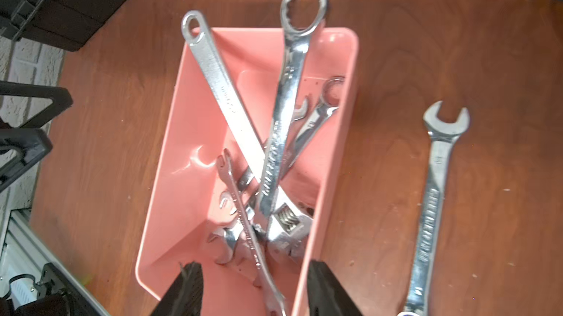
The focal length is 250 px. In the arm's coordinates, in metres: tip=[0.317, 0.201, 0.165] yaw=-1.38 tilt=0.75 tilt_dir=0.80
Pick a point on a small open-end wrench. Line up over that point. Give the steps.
Small open-end wrench: at (274, 301)
Spot straight below the gripper: (315, 236)
Gap right in the picture ≈ -0.048 m
Gap up in the picture ≈ -0.063 m
Picture right, in the arm's axes = (cos(yaw), sin(yaw)) = (cos(-1.38), sin(-1.38)) = (0.190, -0.982)
Picture up, in the arm's axes = (-sin(yaw), cos(yaw)) = (0.982, 0.190)
Move = gap right * picture right + gap up * picture up = -0.048 * (0.190, -0.982) + (-0.063) * (0.982, 0.190) = (-0.071, 0.035) m
New position = tip + move = (0.317, 0.201) + (-0.071, 0.035) = (0.246, 0.236) m
Distance to move = sqrt((-0.071)^2 + 0.035^2) = 0.079 m
Lined up before moving (within 0.02 m)? 0.079 >= 0.02, so no
